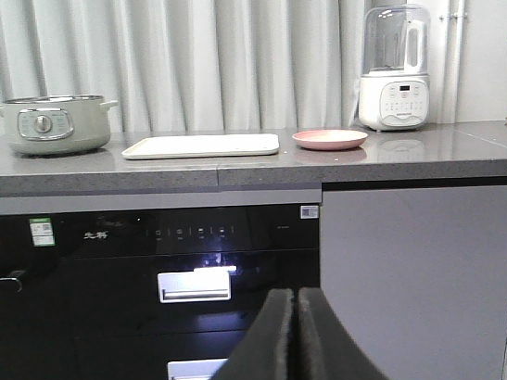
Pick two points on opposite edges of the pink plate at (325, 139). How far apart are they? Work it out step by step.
True span ~ 17.9 cm
Opposite edges: (294, 139), (365, 139)
Span in the image = 365 - 294 = 71 px
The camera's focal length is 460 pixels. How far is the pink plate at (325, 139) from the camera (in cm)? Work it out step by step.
Depth = focal length * true span / span in the image = 460 * 17.9 / 71 = 116.0 cm
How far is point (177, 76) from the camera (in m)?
1.531
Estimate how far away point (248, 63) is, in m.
1.508
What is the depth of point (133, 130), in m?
1.582
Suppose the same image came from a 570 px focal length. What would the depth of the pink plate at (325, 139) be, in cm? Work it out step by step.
Depth = focal length * true span / span in the image = 570 * 17.9 / 71 = 143.7 cm
